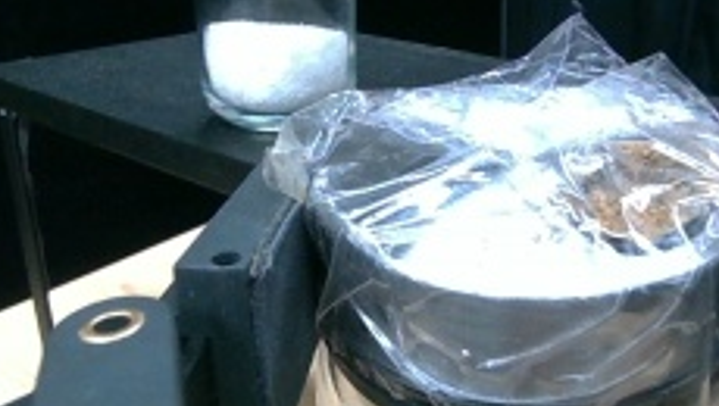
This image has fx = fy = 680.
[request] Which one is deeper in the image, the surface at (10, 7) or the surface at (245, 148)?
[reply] the surface at (10, 7)
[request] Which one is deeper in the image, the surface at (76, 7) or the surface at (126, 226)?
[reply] the surface at (126, 226)
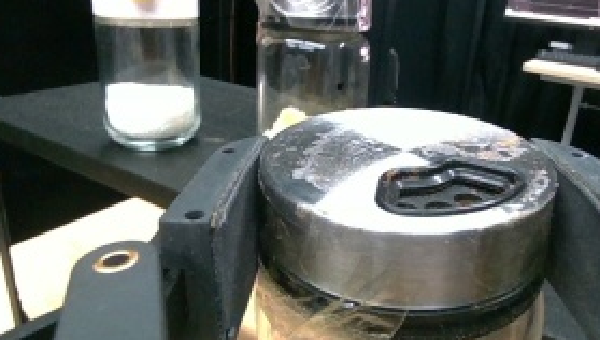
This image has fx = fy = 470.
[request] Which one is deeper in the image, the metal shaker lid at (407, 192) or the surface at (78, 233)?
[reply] the surface at (78, 233)
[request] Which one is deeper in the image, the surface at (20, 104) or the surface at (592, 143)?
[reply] the surface at (592, 143)
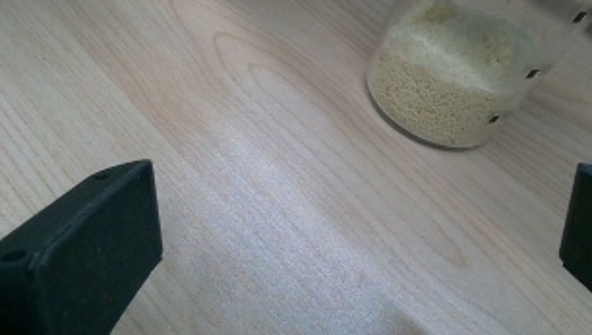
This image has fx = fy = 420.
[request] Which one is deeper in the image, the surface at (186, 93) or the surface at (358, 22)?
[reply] the surface at (358, 22)
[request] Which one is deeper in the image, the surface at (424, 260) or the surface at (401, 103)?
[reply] the surface at (401, 103)
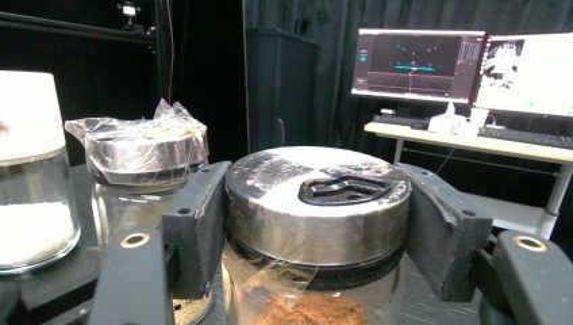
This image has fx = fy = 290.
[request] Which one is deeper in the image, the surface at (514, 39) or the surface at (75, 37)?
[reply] the surface at (514, 39)
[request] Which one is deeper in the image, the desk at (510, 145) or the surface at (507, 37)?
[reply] the surface at (507, 37)
